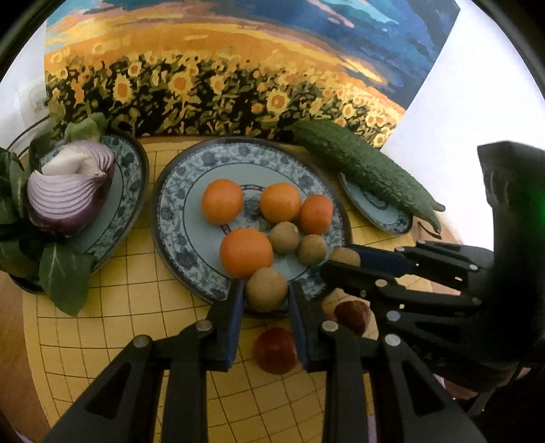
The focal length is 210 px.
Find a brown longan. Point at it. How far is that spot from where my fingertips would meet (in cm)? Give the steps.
Where the fingertips would meet: at (263, 287), depth ~ 13.1 cm
Brown longan: at (266, 290), depth ~ 11.1 cm
Ahead = object depth - fingertip depth = 11.1 - 13.1 = -2.0 cm
Right of the fingertips ~ 0.2 cm
Down from the fingertips ~ -0.3 cm
Straight-line distance = sqrt(ahead**2 + right**2 + down**2) = sqrt((-2.0)**2 + 0.2**2 + (-0.3)**2) = 2.0 cm
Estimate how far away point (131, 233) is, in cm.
14.1
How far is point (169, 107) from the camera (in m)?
0.18
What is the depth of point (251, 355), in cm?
12.8
